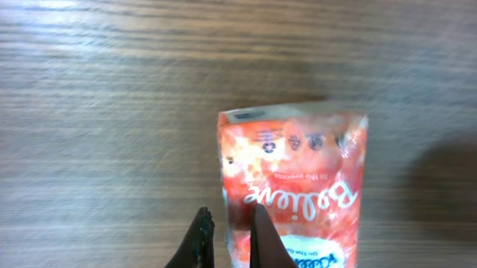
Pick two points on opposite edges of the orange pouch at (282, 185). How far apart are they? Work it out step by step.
Actual size ≈ 5.1 cm
Edges: (223, 185), (361, 185)
Apparent size = 361 - 223 = 138 px
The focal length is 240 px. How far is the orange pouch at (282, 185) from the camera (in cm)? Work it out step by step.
Depth = focal length × actual size / apparent size = 240 × 5.1 / 138 = 8.9 cm
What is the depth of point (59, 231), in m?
0.118
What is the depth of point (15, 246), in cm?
11.9
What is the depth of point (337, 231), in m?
0.094
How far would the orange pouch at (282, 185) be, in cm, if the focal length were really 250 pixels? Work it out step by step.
Depth = focal length × actual size / apparent size = 250 × 5.1 / 138 = 9.2 cm
